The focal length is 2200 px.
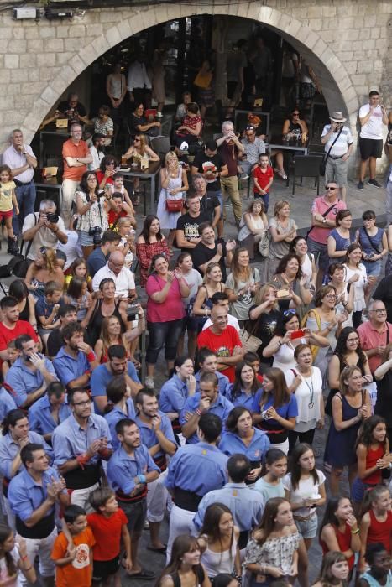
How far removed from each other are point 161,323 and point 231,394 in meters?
3.95

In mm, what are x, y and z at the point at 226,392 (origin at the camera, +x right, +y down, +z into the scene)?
(275, 904, 19969)

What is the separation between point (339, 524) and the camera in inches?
666

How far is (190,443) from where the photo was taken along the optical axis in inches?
736

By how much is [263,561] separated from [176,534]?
112 centimetres

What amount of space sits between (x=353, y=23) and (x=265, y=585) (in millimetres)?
21473

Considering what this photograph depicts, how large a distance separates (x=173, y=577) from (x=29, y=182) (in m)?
15.7

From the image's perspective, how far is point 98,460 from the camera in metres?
17.9

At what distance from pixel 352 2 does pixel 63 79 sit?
6838 mm

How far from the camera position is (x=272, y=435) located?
764 inches

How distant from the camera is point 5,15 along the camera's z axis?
30062 mm

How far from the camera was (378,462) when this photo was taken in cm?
1892

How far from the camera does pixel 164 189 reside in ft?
96.3

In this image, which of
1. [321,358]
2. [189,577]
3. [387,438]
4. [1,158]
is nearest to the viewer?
[189,577]

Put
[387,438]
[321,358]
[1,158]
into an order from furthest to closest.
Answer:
[1,158], [321,358], [387,438]

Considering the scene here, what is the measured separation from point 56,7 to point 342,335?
11133 mm

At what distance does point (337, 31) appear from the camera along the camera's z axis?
36.4 meters

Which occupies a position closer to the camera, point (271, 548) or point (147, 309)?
point (271, 548)

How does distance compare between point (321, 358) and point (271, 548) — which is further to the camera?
point (321, 358)

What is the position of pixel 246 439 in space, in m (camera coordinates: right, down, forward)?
(0.41, 1.20, 17.94)

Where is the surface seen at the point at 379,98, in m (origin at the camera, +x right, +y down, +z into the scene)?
(3.12, -3.31, 37.31)

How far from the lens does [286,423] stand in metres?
19.2

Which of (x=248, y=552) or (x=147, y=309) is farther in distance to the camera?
(x=147, y=309)
